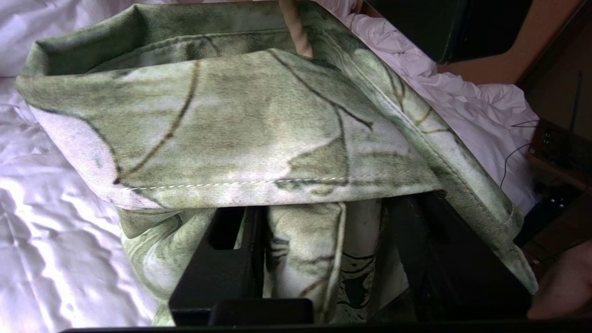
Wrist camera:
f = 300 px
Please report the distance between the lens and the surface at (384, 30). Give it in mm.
1400mm from the camera.
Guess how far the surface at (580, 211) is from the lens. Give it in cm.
Depth: 87.8cm.
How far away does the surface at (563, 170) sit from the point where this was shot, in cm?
80.4cm, roughly.
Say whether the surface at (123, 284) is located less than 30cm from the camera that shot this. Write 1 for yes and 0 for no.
0
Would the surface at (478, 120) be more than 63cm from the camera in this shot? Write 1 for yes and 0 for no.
1
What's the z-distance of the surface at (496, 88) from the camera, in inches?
53.7in, roughly.
